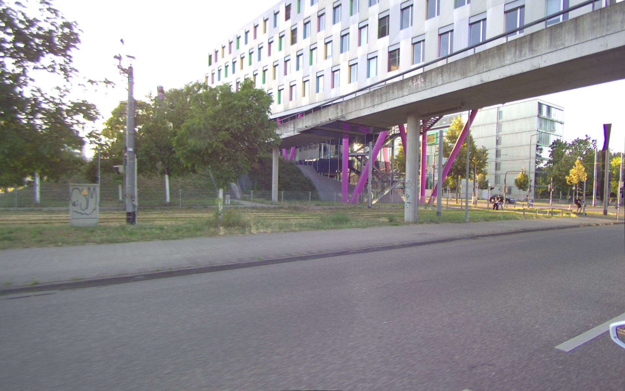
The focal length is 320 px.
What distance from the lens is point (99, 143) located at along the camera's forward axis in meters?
9.73

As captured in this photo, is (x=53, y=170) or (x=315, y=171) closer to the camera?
(x=53, y=170)

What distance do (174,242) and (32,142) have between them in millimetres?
5406

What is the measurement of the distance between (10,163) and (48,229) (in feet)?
6.91

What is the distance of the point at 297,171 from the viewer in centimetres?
4310

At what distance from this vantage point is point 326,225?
1345cm

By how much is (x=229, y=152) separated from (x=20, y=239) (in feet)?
20.2

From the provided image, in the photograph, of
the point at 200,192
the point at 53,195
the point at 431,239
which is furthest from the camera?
the point at 200,192

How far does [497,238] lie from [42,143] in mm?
15059

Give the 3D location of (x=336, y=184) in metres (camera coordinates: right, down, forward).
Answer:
(3.08, -1.86, 45.18)

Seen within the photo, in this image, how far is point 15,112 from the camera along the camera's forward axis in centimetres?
925

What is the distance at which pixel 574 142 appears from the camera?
7906 cm

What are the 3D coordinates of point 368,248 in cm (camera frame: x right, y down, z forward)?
(157, 141, 941)

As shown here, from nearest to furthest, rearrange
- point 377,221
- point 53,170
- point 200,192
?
point 377,221, point 53,170, point 200,192

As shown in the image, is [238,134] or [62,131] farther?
[238,134]

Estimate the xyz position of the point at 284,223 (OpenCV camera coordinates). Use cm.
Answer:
(-128, 103, 1327)

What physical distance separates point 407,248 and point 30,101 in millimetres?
11345

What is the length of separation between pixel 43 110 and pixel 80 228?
3.61m

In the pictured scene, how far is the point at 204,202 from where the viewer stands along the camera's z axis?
25.8 metres

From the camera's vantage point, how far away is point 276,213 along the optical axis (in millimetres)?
20639

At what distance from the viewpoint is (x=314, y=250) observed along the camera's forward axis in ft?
27.2

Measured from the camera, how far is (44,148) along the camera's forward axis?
8590mm

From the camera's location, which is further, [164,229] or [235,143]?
[235,143]
